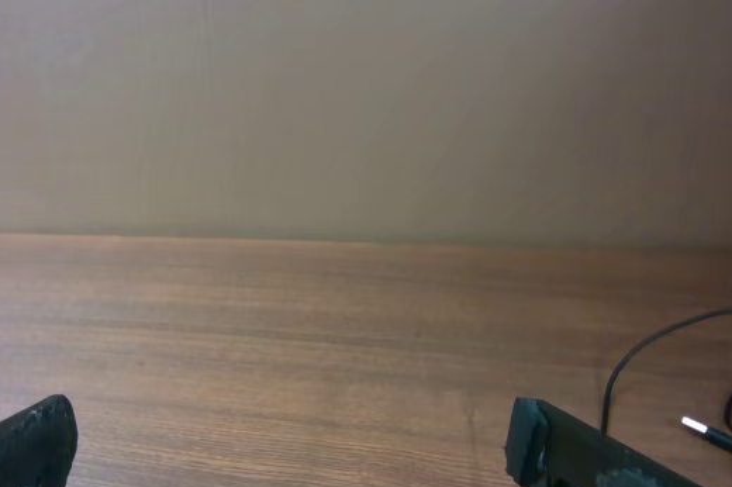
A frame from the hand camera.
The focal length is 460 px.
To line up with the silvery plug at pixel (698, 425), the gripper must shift right.
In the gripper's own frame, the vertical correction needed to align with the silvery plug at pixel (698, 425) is 7 inches down.
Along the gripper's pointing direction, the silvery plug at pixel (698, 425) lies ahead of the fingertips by 7 inches.
